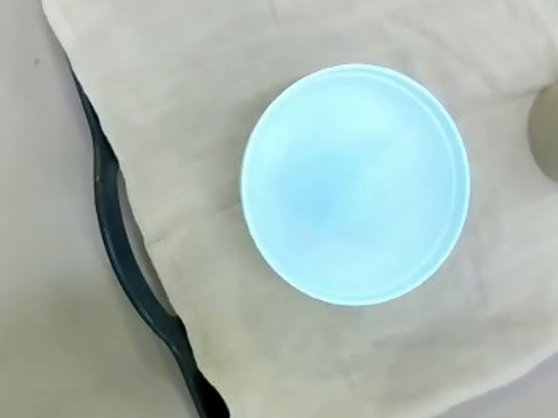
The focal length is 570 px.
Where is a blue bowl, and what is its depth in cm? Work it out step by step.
Location: (356, 170)
Opposite edges: (355, 65), (355, 304)
Apparent span = 304 − 65 = 239 px
True span ≈ 11.2 cm
Distance from the camera = focal length × true span / apparent span = 570 × 11.2 / 239 = 26.7 cm
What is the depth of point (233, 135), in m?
0.294
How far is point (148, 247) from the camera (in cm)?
29.8
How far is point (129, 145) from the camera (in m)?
0.280
